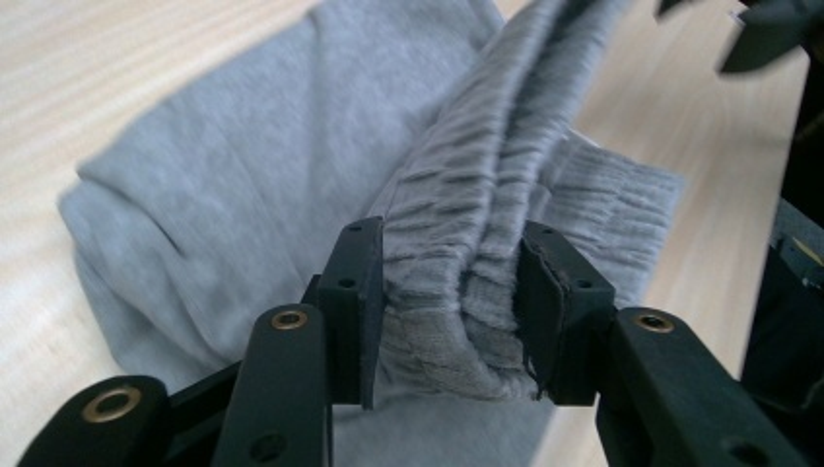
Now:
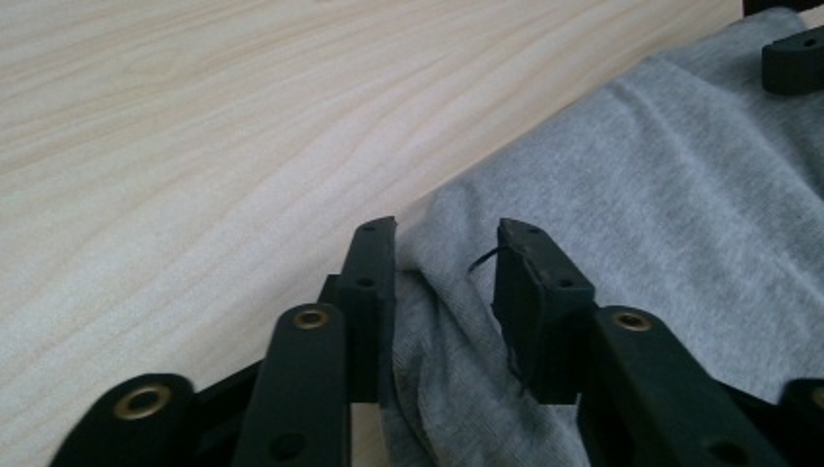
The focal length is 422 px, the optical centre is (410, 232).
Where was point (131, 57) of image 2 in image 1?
out of view
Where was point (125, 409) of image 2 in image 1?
on the gripper
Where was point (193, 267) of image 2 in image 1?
out of view
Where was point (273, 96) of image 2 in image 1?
out of view
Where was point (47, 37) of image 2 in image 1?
out of view
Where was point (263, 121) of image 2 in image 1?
out of view
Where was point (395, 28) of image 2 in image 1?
out of view
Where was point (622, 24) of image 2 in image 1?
out of view
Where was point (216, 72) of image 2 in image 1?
out of view
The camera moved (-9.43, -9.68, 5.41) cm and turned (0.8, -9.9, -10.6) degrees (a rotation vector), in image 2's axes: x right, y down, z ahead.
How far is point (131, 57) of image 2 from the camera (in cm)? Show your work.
Match in image 1: out of view, so can't triangulate
Depth ≈ 15.6 cm
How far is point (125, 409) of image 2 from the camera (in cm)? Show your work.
Match in image 1: it moves with the camera, so can't triangulate
Depth ≈ 5.5 cm
